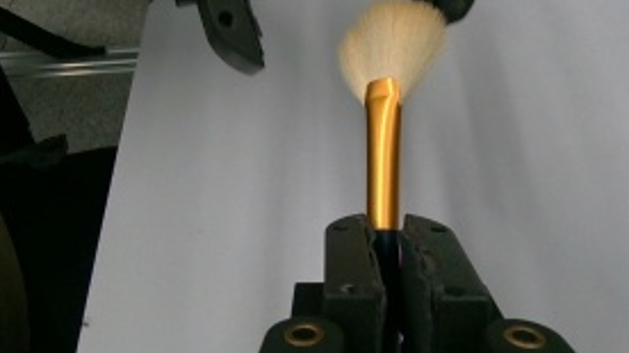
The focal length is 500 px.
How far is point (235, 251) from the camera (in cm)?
21.0
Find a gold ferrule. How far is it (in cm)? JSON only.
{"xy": [384, 108], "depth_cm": 9.1}
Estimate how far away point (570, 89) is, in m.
0.247
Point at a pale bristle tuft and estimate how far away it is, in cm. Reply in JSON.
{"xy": [397, 35], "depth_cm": 9.0}
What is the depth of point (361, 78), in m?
0.093
